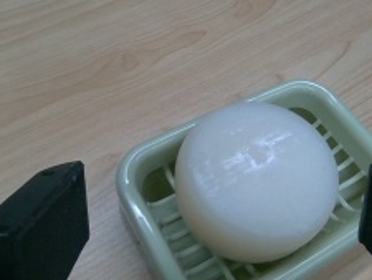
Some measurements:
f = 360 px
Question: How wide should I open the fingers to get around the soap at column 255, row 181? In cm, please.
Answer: 6.4

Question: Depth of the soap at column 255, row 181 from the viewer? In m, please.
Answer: 0.135

